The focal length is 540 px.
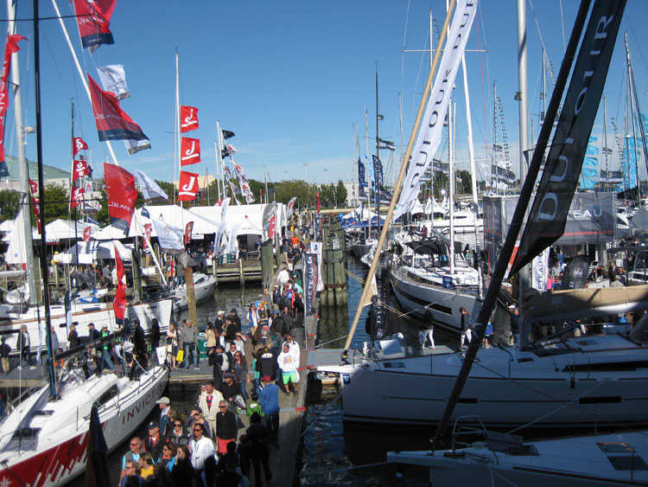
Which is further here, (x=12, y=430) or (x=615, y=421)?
(x=615, y=421)

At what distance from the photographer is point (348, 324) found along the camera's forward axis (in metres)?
25.2

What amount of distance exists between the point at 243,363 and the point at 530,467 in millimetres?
6706

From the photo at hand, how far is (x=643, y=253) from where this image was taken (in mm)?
20188

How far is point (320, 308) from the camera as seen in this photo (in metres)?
28.6

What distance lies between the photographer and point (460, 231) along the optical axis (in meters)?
42.4

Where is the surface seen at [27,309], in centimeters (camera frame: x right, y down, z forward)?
(-965, 214, 1756)

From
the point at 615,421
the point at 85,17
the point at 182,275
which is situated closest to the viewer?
the point at 615,421

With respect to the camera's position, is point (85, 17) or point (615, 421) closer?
point (615, 421)

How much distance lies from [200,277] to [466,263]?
595 inches

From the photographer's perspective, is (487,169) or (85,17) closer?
(85,17)

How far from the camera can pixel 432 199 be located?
42.4 meters

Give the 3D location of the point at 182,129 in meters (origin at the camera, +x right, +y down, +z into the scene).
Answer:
(-5.71, -4.61, 21.83)

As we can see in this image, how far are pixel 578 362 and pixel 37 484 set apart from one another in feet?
33.8

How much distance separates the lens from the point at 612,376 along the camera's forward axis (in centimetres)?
1081

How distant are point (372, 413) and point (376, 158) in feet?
75.0

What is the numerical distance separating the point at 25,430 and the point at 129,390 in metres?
3.21

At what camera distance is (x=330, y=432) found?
12.8 m

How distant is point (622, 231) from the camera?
32375mm

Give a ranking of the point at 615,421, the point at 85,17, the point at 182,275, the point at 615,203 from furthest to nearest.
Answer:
the point at 182,275, the point at 615,203, the point at 85,17, the point at 615,421

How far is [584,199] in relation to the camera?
2064 cm

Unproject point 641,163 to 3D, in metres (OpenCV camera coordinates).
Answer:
(22.48, -5.63, 38.22)

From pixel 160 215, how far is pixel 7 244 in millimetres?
17561
